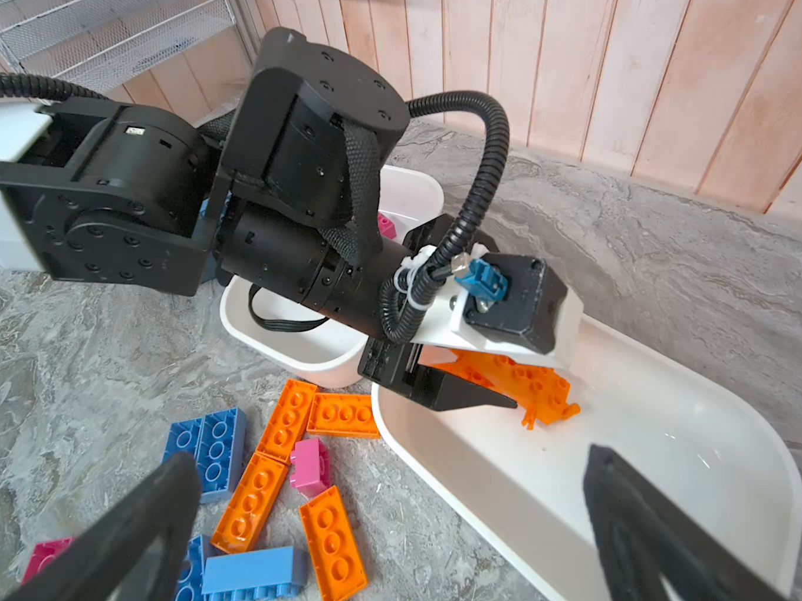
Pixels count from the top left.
Which way, up or down in the image, would the pink lego at (310, 480) have to slide to end up at the orange lego at (341, 575)?
Down.
how far and which way, in camera directions (left/right, up/down, forward/back), is the pink lego at (310, 480) from the orange brick at (255, 495)?
Right by 4.8 cm, up by 2.1 cm, back by 1.8 cm.
To back the gripper away from the orange lego at (341, 575) along the image's horizontal axis, should it move left or right?
Right.
Is the gripper's fingertip position short of the orange lego at (341, 575) after moving 20 cm forward? Return a boolean.
False
